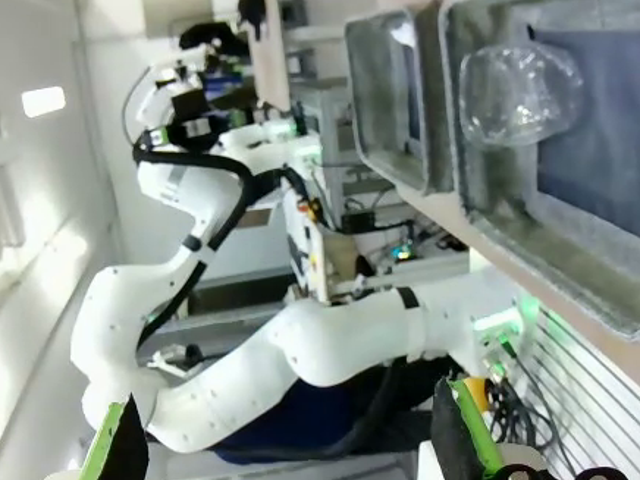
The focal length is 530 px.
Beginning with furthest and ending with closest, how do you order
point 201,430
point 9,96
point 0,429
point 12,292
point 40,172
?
point 40,172 → point 9,96 → point 12,292 → point 0,429 → point 201,430

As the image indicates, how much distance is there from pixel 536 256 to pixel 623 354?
117mm

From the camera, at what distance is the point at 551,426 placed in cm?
76.2

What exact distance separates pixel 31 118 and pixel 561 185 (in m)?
4.066

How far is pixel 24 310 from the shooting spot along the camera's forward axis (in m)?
2.918

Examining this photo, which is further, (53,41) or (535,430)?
(53,41)

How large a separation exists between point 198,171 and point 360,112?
27.2cm

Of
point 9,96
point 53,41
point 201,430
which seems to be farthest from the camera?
point 53,41

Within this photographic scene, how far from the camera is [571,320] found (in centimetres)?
48.5

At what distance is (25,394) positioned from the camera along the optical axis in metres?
2.691

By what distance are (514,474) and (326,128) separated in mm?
2080

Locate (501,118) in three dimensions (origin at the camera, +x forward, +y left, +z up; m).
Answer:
(0.445, -0.159, 0.107)

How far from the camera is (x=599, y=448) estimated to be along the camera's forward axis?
63.9cm

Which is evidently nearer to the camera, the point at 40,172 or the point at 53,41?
the point at 40,172

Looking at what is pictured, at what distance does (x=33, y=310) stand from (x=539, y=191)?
3297mm

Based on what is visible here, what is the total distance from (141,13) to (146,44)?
1.183 feet

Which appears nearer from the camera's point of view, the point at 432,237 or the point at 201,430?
the point at 201,430

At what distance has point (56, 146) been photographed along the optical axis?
13.382 ft

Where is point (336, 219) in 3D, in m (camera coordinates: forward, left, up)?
(2.273, -0.072, 0.087)

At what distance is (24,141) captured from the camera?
341.5 cm

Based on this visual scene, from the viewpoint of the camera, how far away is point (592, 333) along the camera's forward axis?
0.452 metres

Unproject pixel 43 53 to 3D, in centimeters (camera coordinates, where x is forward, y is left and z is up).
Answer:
(406.6, 237.8, 166.8)

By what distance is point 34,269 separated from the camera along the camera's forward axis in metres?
3.192
